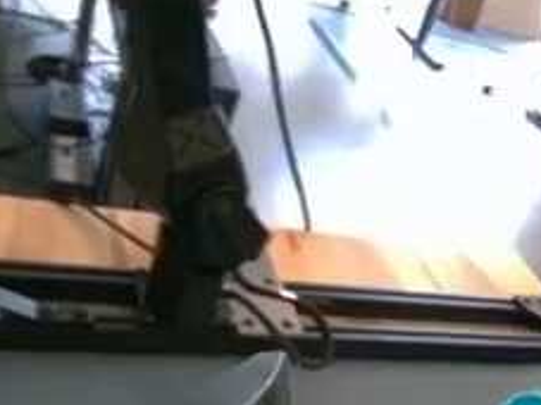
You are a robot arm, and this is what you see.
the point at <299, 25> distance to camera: 436 centimetres.
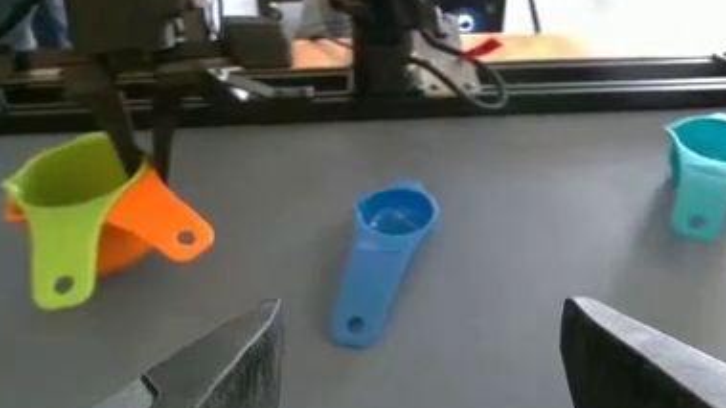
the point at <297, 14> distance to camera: 249 centimetres.
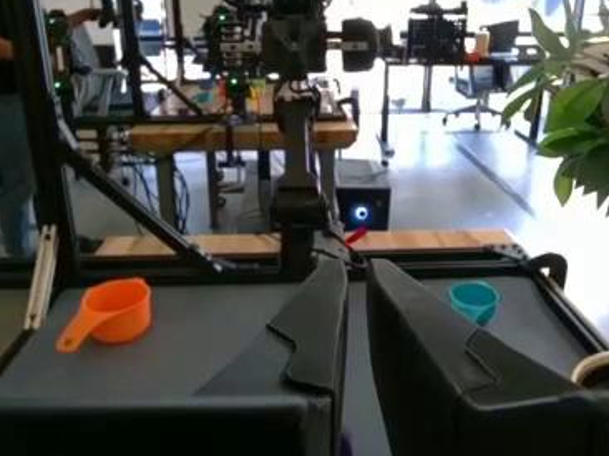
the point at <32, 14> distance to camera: 67 centimetres.
